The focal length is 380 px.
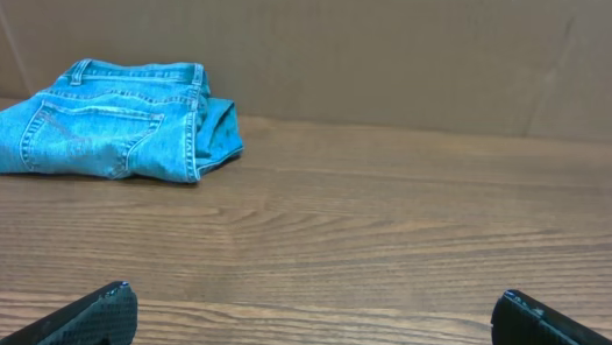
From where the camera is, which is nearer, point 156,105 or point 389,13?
point 156,105

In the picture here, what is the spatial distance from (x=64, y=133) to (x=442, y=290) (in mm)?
427

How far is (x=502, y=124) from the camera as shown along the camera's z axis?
24.11 inches

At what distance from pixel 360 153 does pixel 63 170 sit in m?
0.361

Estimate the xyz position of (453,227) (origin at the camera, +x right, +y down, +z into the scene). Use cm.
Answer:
(15.8, 5.9, 40.0)

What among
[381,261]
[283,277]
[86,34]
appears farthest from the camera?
[86,34]

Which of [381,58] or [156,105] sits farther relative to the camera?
[381,58]

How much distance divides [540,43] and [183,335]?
1.963 feet

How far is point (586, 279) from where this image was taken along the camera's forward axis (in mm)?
345

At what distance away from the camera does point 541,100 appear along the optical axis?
0.591 m

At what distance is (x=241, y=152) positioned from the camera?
510 millimetres

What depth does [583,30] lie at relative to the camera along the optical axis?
533mm

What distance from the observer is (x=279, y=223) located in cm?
38.5

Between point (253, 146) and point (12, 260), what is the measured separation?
0.290 meters

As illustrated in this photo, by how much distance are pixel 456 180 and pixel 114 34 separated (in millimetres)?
527

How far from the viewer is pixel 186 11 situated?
0.536 m

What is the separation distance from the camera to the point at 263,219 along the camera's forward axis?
38.9 cm

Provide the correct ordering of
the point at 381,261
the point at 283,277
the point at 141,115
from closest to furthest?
the point at 283,277, the point at 381,261, the point at 141,115

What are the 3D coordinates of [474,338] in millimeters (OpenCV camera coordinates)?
(128, 126, 283)

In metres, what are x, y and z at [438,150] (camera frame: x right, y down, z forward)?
(0.197, -0.032, 0.557)

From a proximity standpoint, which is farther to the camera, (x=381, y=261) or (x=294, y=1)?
(x=294, y=1)

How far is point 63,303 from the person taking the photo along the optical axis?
28.7cm

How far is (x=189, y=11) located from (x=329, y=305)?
0.448m
